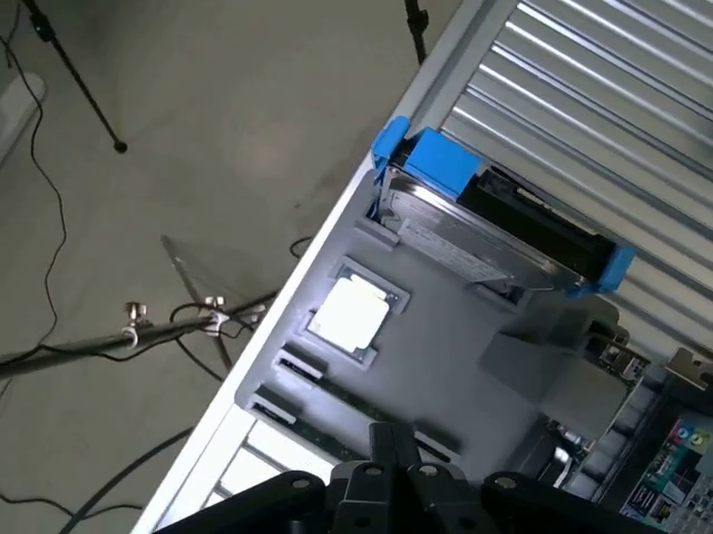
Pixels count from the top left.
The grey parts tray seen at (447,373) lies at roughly 32.2 cm from the camera.
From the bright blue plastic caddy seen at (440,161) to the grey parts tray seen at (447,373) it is 19.1 cm.
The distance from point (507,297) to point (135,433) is 121.6 cm.
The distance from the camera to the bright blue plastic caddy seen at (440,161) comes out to 17.5 cm.
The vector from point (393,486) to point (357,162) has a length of 115.8 cm.
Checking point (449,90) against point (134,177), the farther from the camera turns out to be point (134,177).
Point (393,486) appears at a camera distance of 10.1 cm.
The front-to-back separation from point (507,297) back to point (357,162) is 91.1 cm.
